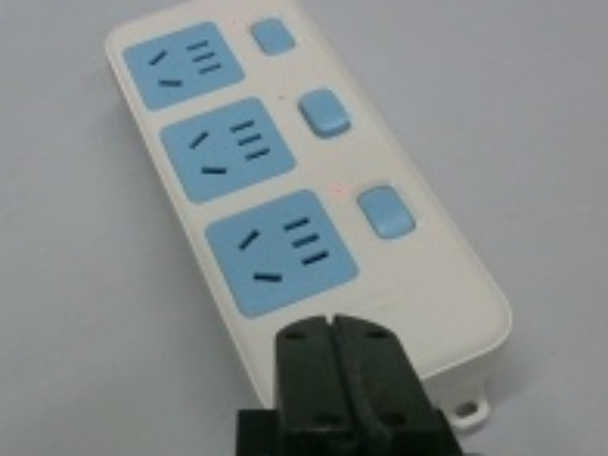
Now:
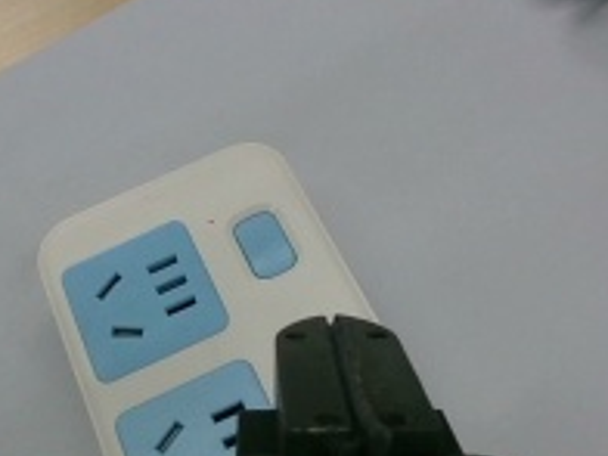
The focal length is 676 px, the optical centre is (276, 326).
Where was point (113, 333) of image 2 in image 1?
[159, 83]
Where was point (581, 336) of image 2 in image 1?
[506, 131]
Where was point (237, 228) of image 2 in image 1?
[253, 26]
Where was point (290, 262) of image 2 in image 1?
[291, 46]
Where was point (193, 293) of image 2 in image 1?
[220, 61]
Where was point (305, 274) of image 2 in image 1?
[302, 53]
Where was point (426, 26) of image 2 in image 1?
out of view
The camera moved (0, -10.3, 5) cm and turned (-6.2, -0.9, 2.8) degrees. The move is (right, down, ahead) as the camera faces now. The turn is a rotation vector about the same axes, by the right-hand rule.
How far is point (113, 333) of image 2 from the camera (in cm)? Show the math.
Same point in image 1: (159, 83)
Lens distortion: small
Corrected for the turn = (159, 83) rotated by (6.2, 0.9, -2.8) degrees = (151, 4)
Disparity in y = 4 - 333 = -329 px
Pixels from centre = 4 - 326 = -322 px
Depth = (focal length * move down - pixels from centre * move ahead) / disparity = (676 * (-10.3) - (-322) * 5) / (-329) = (-6962.8 - (-1610)) / (-329) = -5352.8 / (-329) = 16.3 cm
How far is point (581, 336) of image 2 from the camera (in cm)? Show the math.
Same point in image 1: (506, 131)
Lens distortion: small
Corrected for the turn = (506, 131) rotated by (6.2, 0.9, -2.8) degrees = (515, 36)
Disparity in y = 36 - 336 = -300 px
Pixels from centre = 36 - 326 = -290 px
Depth = (focal length * move down - pixels from centre * move ahead) / disparity = (676 * (-10.3) - (-290) * 5) / (-300) = (-6962.8 - (-1450)) / (-300) = -5512.8 / (-300) = 18.4 cm
